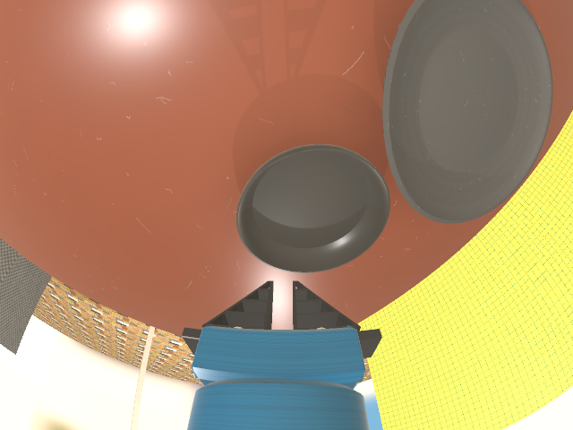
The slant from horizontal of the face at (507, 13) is 30 degrees.
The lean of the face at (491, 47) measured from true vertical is 90 degrees.
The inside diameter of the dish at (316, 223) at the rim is 11 centimeters.
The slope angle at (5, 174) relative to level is 0 degrees.
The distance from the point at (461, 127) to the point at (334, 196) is 12 centimeters.
